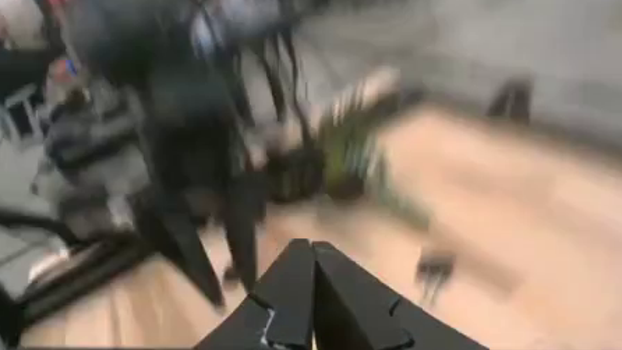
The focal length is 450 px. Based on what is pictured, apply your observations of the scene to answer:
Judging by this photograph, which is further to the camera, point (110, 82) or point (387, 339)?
point (110, 82)

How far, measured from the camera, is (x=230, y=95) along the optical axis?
11.10 inches

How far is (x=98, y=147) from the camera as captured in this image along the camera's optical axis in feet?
3.423

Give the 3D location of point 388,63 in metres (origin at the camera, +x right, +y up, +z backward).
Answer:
(0.561, 0.822, -3.419)

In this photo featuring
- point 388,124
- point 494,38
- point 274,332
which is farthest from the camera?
point 494,38

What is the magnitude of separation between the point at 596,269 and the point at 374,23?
13.861 ft

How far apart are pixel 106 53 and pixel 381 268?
356 mm

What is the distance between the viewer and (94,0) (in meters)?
0.288

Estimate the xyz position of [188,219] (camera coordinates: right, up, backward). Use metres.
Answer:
(-0.077, -0.028, -0.279)

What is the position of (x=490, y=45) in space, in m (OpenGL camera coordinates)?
(1.164, 0.849, -3.090)

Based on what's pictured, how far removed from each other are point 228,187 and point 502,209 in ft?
1.153

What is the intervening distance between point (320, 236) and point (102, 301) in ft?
1.055

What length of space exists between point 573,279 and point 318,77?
335.5cm

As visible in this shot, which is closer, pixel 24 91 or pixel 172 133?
pixel 172 133

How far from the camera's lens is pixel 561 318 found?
15.64 inches

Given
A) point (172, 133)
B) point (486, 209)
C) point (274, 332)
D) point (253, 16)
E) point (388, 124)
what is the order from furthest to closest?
point (253, 16), point (388, 124), point (486, 209), point (172, 133), point (274, 332)

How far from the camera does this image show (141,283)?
0.619 meters

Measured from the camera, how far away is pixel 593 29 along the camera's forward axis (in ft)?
9.117

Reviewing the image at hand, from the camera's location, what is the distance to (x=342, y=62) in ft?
12.296

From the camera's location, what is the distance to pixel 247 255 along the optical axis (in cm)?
28.0

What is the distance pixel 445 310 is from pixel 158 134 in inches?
12.31

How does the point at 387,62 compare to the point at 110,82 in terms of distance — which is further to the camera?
the point at 387,62

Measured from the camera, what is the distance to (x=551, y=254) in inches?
17.94
